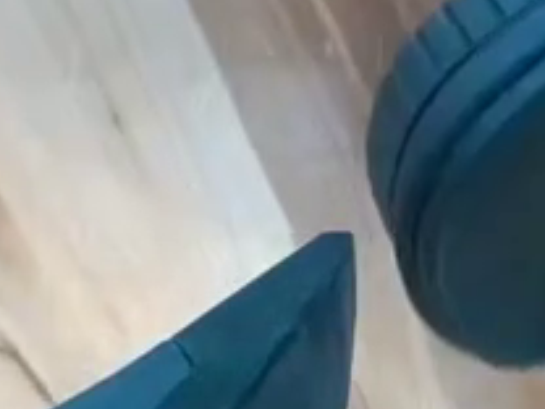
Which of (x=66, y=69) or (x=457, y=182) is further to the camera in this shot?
(x=66, y=69)

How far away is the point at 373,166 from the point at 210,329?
57mm

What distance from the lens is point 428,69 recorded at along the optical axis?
118 millimetres

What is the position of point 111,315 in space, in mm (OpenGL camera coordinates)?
(-29, -20, -171)

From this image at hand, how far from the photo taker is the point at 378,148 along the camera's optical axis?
129mm

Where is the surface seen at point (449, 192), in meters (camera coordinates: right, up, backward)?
(0.025, 0.002, -0.117)

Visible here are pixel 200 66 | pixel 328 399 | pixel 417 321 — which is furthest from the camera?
pixel 417 321

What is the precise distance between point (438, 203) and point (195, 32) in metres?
0.055

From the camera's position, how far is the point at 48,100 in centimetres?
15.2

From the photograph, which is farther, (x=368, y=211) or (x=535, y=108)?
(x=368, y=211)

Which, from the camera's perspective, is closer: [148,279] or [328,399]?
[328,399]

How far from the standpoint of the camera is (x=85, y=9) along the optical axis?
5.73 inches

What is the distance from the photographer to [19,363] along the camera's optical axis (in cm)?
17.4

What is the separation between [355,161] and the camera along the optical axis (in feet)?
0.518

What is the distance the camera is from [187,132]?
0.508ft

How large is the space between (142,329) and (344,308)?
0.271 ft

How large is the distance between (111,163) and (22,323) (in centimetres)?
3.6

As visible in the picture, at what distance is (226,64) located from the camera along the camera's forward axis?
0.150 m

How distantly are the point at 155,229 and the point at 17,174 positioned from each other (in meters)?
0.025

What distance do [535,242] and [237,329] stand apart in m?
0.063

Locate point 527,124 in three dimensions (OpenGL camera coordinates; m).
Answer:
(0.034, 0.011, -0.111)

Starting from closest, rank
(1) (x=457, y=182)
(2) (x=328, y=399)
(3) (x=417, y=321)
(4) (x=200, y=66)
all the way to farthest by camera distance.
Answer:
(2) (x=328, y=399)
(1) (x=457, y=182)
(4) (x=200, y=66)
(3) (x=417, y=321)

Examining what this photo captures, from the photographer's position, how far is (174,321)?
0.172 meters
